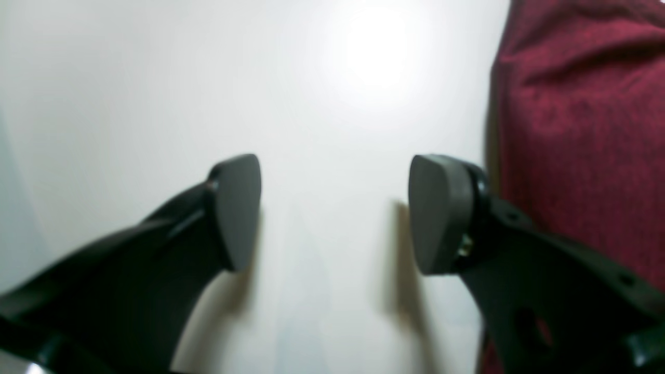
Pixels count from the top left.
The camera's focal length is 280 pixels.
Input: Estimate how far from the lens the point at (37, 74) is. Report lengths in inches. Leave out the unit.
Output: 5.8
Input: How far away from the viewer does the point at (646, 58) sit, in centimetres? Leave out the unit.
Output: 12.2
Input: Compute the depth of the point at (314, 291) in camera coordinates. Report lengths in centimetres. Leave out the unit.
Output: 12.9
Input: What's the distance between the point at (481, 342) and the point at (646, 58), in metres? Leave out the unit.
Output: 0.145
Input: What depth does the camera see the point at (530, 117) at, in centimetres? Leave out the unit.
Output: 12.3
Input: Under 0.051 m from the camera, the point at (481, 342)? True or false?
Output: False
